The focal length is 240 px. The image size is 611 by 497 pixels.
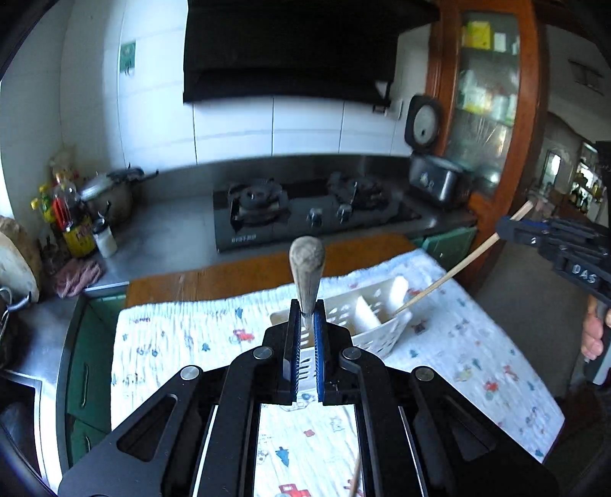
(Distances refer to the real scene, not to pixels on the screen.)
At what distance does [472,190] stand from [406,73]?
696 millimetres

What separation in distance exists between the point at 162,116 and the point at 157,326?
78.3 centimetres

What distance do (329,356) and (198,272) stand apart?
51.7 cm

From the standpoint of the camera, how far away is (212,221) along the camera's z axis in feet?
2.349

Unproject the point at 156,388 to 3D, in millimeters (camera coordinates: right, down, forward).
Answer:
(-247, 231, 272)

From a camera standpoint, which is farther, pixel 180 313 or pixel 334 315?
pixel 180 313

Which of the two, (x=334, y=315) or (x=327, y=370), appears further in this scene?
(x=334, y=315)

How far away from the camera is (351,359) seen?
0.071m

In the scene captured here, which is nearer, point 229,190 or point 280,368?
point 280,368

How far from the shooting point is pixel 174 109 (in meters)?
0.691

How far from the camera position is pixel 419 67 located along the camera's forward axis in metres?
0.897

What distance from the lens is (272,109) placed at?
849 millimetres

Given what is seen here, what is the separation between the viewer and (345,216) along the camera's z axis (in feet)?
2.559

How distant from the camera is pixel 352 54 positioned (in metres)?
0.711

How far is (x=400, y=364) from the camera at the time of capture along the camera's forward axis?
34.8cm

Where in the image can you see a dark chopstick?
[307,267]

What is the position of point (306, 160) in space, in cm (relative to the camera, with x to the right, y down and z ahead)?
(-0.7, -39.0, 101.4)

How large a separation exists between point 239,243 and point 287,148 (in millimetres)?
557
